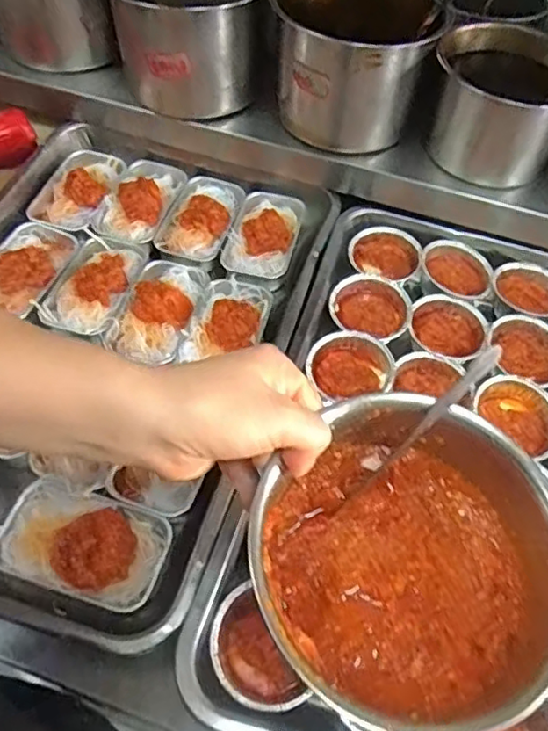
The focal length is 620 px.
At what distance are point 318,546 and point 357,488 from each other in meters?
0.040

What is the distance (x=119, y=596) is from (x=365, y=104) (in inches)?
19.41

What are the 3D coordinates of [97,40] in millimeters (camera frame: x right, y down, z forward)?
(-196, -360, 659)

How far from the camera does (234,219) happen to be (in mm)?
658

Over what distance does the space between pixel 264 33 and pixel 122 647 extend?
1.773ft

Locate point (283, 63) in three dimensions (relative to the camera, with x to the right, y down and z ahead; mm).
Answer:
(9, -311, 608)

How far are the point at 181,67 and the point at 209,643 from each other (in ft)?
1.701

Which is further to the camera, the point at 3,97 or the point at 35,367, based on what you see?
the point at 3,97

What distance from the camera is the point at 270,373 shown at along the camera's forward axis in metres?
0.320

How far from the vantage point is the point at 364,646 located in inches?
13.17

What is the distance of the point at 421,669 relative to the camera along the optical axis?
32.8 cm

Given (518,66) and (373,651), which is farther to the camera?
(518,66)

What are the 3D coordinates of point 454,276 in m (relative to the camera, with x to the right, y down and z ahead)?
(0.191, -0.095, 0.639)

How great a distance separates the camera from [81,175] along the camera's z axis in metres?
0.674

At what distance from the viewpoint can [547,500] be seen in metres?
0.320

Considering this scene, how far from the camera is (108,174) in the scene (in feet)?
2.274

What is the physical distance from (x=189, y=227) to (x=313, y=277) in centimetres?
15.0

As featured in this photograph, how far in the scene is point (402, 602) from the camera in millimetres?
343

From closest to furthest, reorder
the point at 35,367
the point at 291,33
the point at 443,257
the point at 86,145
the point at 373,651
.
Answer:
the point at 35,367 < the point at 373,651 < the point at 291,33 < the point at 443,257 < the point at 86,145

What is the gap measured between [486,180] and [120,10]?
1.347 ft

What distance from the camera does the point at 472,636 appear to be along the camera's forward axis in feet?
1.118

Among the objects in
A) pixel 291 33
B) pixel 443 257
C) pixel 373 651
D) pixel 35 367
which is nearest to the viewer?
pixel 35 367

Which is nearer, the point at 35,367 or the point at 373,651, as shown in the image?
the point at 35,367
